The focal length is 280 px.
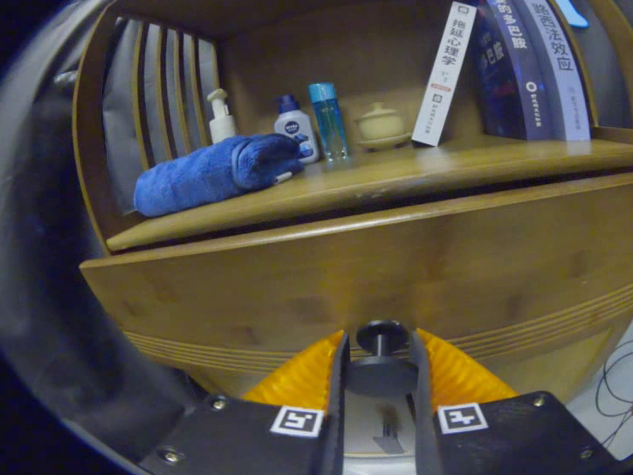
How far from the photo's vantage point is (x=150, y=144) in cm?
30.3

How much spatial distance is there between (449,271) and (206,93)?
1.708ft

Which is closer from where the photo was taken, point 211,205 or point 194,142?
point 211,205

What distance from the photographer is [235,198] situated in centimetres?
24.4

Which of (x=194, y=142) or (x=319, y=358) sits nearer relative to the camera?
(x=319, y=358)

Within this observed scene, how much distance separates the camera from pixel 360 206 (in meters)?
0.164

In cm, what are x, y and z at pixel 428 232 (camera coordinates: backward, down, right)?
(-11.5, -0.2, 4.8)

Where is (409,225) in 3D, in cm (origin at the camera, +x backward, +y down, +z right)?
(-11.6, -0.6, 4.0)

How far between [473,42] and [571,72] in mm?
193

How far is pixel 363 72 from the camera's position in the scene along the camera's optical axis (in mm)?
416

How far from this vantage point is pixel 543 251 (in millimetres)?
104

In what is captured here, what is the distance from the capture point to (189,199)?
25.6cm

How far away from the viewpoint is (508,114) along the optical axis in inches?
10.02

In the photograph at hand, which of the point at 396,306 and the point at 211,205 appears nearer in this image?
the point at 396,306

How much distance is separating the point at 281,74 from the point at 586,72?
49.2cm

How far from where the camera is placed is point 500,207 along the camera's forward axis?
103 mm

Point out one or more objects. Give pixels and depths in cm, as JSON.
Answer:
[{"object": "drawer", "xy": [392, 270], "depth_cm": 12.5}]
